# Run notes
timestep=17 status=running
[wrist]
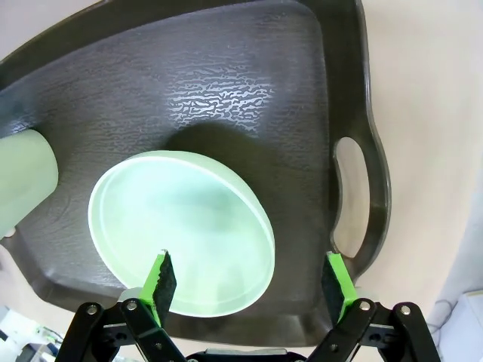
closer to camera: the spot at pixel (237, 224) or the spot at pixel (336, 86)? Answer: The spot at pixel (336, 86).
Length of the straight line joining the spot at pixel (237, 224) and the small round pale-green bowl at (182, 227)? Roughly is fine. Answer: 39mm.
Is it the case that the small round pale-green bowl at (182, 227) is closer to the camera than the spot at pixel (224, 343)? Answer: Yes.
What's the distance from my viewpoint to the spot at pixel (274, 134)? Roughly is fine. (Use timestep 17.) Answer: 168mm.
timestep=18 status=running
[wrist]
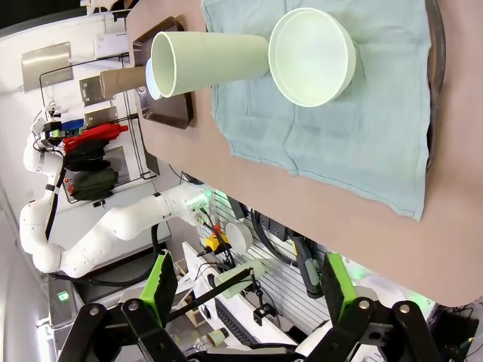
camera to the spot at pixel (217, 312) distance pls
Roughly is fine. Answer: 1253mm.
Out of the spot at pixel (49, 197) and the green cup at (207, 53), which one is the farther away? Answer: The spot at pixel (49, 197).
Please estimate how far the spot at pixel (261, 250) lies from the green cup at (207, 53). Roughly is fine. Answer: 697mm.
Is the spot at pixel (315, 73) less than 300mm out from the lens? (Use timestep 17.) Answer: Yes.
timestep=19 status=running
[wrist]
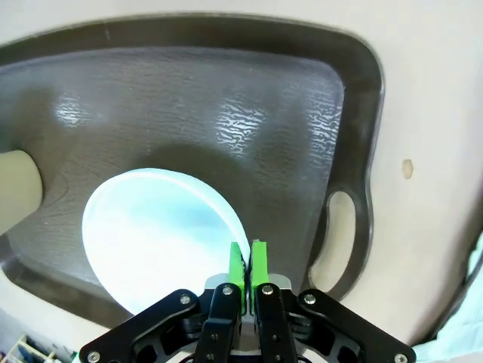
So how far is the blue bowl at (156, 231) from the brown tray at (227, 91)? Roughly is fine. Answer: 104mm.
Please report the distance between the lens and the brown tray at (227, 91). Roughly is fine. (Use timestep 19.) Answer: 178mm.
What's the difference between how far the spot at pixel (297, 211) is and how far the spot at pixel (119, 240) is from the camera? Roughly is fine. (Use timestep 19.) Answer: 30mm.
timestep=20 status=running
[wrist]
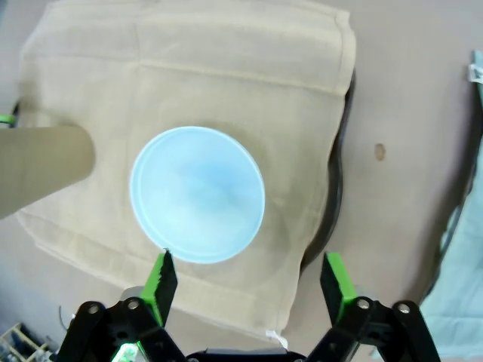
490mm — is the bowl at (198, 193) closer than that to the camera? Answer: Yes.
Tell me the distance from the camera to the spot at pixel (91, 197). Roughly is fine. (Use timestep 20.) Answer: 300mm.
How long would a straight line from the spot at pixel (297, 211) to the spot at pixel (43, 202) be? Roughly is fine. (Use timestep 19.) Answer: 247mm.
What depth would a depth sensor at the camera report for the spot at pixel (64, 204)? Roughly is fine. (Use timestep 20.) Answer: 313mm.
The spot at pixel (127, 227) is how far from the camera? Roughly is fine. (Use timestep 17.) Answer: 170mm.
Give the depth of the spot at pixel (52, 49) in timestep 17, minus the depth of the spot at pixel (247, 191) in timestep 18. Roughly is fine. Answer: -419mm.
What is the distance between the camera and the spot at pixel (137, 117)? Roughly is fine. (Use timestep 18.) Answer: 3912mm.
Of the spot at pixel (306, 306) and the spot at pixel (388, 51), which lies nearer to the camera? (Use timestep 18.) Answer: The spot at pixel (388, 51).
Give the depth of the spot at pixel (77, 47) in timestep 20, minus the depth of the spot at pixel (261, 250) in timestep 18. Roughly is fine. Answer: -636mm.
